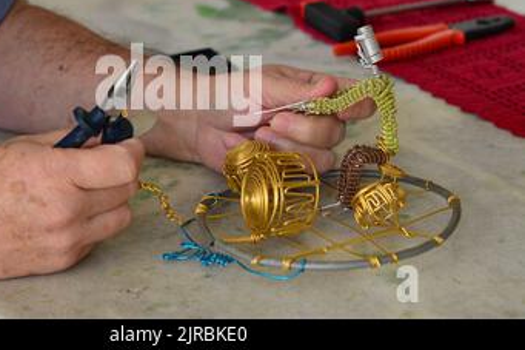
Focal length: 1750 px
Q1. The red-handled tool at (430,37) — depth (metres)? Roughly is fine.
A1. It's 1.8 m away.

Q2. If you measured straight from the red-handled tool at (430,37) to the blue-handled pliers at (105,116) with a ruler, what would you get (metres)? Roughly is fine.
A2. Roughly 0.6 m in a straight line.

Q3. Please tell me the depth of the blue wire as seen from the camera. In metres, please. Roughly is fine.
A3. About 1.4 m.

Q4. Is the screwdriver in front of the blue-handled pliers at (105,116), as seen from the camera?
A4. nope

Q5. Can you tell how far the yellow wire coil is from the camera (metres)? Roughly is fine.
A5. 1.5 m from the camera.

Q6. Need to know the nearer one: point (465,56) or point (413,196).
A6. I'd say point (413,196).

